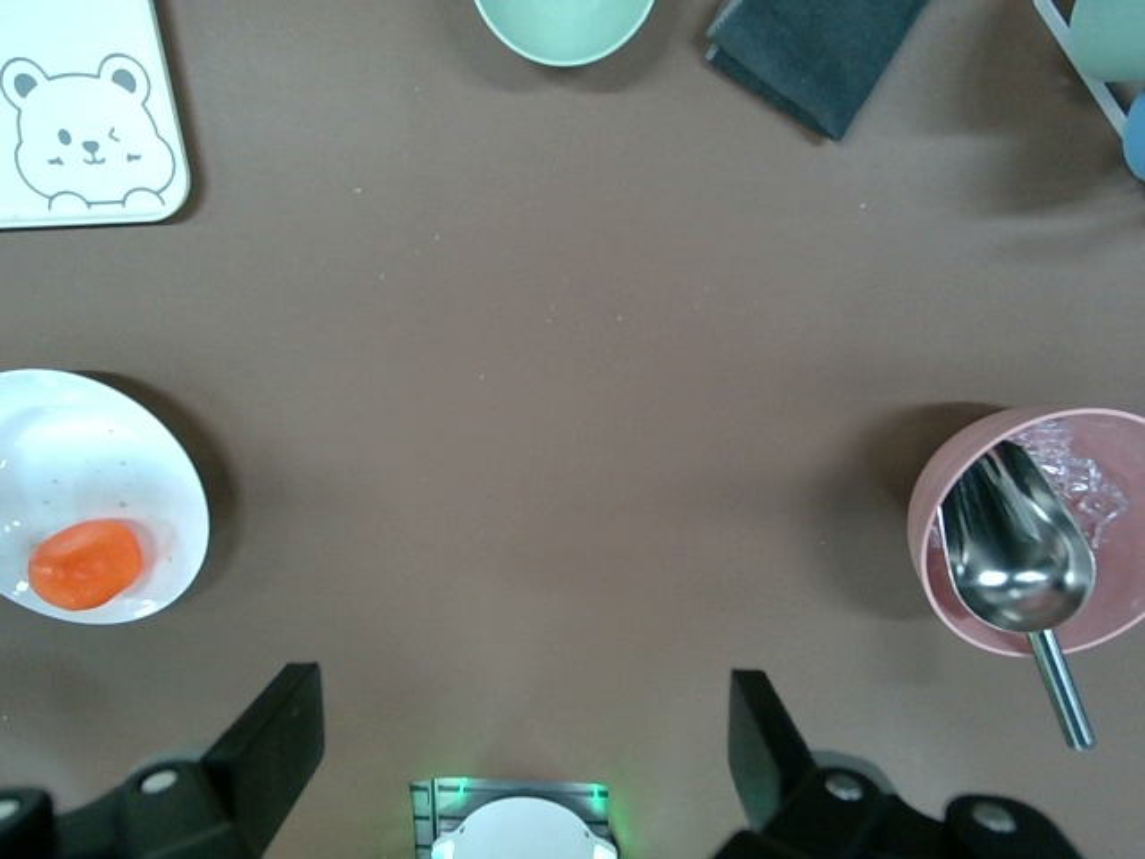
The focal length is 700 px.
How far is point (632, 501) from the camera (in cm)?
58.4
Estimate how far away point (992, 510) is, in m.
0.53
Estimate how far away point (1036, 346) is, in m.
0.54
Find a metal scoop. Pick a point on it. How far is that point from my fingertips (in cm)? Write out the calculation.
Where the fingertips would meet: at (531, 684), depth ~ 16.4 cm
Metal scoop: at (1009, 555), depth ~ 52.3 cm
Ahead = object depth - fingertip depth = 52.3 - 16.4 = 35.9 cm
Right of the fingertips ~ 34.1 cm
Down from the fingertips ~ 3.5 cm
Straight-line distance = sqrt(ahead**2 + right**2 + down**2) = sqrt(35.9**2 + 34.1**2 + 3.5**2) = 49.6 cm
